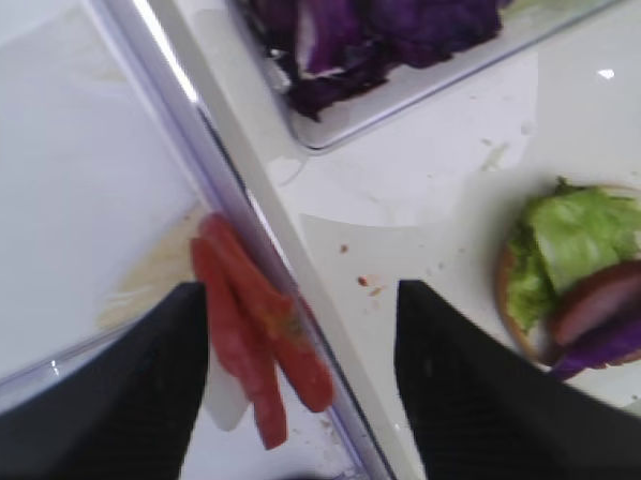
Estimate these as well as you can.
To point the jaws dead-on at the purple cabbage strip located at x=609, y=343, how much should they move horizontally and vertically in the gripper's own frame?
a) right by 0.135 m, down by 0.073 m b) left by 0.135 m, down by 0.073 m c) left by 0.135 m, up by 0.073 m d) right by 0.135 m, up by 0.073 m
a
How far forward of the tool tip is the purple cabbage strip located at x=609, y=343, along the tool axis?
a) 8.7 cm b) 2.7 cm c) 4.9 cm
a
